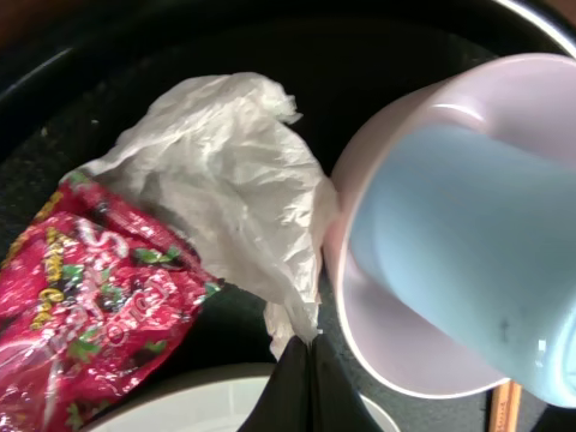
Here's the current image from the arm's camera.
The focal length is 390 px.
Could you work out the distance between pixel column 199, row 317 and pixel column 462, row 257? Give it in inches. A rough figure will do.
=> approximately 4 in
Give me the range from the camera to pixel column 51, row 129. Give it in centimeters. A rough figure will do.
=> approximately 12 cm
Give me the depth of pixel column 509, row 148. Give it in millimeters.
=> approximately 116 mm
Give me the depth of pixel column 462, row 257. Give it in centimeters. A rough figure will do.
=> approximately 10 cm
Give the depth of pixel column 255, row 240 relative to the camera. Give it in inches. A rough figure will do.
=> approximately 5 in
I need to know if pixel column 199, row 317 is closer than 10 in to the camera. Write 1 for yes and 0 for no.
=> 1
